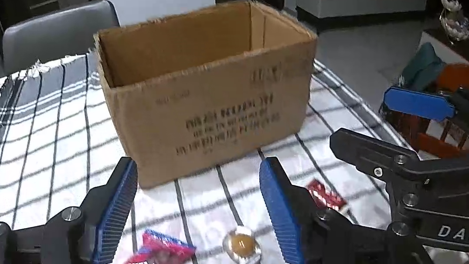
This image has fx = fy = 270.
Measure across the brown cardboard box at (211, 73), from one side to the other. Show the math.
Actual span ~ 20.5 cm
Edges: (198, 10), (230, 158)
Apparent span = sqrt((230 - 198)**2 + (158 - 10)**2) = 151 px
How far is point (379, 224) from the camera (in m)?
0.230
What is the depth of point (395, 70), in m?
1.708
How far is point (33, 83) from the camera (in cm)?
55.9
